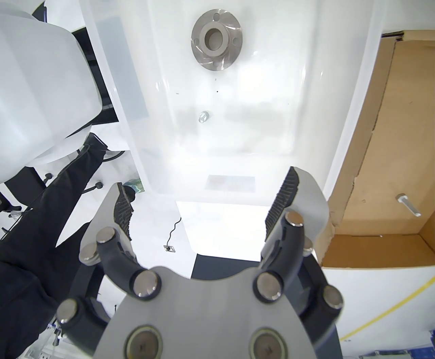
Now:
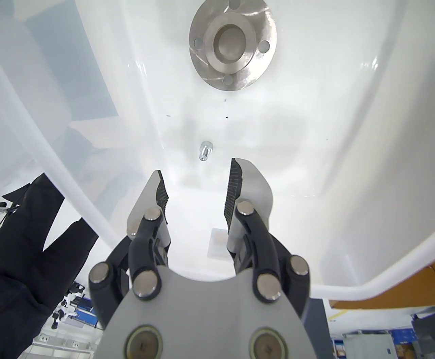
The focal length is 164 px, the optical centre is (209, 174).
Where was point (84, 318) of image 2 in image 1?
hidden
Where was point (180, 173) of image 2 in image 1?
[186, 141]
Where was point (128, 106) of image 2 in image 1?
[151, 87]
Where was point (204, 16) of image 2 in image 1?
[199, 25]
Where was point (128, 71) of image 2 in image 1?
[152, 63]
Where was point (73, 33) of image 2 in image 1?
[118, 39]
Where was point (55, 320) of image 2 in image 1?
[57, 336]
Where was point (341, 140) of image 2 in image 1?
[298, 103]
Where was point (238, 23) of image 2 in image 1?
[218, 27]
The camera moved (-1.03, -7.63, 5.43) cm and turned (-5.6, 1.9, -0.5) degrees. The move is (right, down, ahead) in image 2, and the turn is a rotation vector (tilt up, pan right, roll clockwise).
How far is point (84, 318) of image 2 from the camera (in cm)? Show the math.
In image 1: hidden, so can't triangulate
Depth ≈ 392.8 cm
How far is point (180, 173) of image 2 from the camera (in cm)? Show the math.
In image 1: (186, 141)
Lens distortion: small
Without the rotation = (186, 141) rotated by (5.6, -1.9, 0.5) degrees = (180, 123)
Parallax in y = 123 - 173 = -50 px
Pixels from centre = 123 - 174 = -51 px
Depth = (focal length · move down - pixels from centre · move ahead) / parallax = (164 · (-7.63) - (-51) · 5.43) / (-50) = (-1251.32 - (-276.93)) / (-50) = -974.39 / (-50) = 19.5 cm
